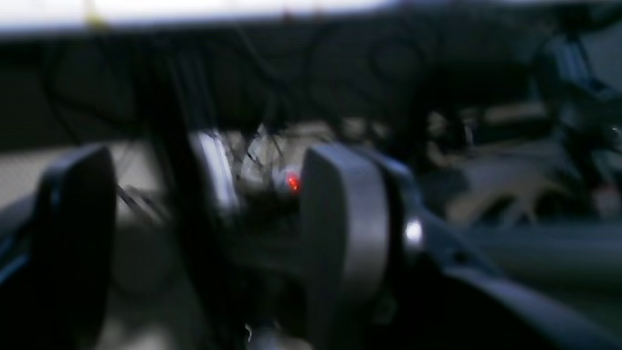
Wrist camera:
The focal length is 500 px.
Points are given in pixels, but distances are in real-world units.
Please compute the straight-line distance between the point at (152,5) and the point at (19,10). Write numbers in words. Five centimetres.
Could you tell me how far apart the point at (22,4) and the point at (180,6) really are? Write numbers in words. Six centimetres.
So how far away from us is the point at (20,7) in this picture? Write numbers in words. Eighteen centimetres.
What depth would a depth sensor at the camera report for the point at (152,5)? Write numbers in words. Twenty-one centimetres.
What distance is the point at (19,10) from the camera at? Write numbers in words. Eighteen centimetres.
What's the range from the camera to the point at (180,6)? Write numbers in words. Twenty-one centimetres.
